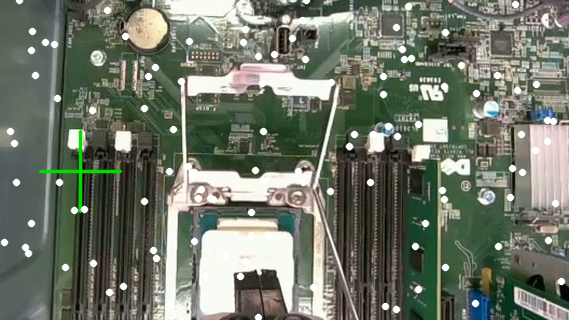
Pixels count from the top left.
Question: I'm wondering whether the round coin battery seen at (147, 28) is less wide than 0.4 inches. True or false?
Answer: false

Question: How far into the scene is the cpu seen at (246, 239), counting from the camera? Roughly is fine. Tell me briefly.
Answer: The range from the camera to the cpu seen at (246, 239) is 8 inches.

